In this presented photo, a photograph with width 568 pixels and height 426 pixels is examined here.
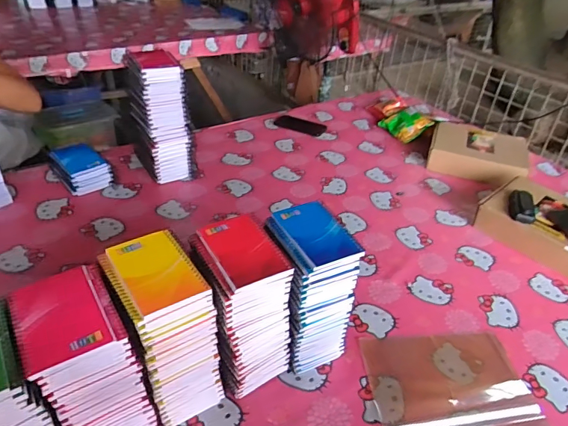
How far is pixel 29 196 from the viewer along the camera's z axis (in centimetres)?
106.6

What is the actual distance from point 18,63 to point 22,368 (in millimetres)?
1862

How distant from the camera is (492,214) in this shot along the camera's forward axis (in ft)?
3.293

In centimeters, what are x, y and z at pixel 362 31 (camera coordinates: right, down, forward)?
(35.5, -82.5, 195.0)

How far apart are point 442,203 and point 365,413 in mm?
647

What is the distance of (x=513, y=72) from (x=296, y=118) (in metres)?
0.776

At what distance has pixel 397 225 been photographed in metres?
1.030

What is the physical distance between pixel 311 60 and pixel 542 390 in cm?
177.2

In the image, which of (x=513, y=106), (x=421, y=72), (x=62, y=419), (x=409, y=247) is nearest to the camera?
(x=62, y=419)

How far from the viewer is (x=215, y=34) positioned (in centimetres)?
242.3

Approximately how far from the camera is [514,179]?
1.096 m

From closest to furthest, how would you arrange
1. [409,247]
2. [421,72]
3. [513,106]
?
[409,247] → [513,106] → [421,72]

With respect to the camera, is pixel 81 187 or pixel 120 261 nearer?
pixel 120 261

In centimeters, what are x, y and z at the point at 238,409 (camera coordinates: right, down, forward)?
(-6.7, 29.0, 65.0)

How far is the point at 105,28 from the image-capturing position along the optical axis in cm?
237.2

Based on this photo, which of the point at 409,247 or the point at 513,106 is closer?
the point at 409,247

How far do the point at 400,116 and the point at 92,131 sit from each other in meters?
1.716

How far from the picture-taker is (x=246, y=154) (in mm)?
1301

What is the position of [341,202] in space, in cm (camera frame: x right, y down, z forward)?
(14.9, -2.8, 110.3)

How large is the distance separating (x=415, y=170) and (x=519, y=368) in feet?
2.123

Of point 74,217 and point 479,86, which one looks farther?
point 479,86

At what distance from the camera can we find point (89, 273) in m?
0.545

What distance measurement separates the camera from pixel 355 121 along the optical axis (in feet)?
4.900
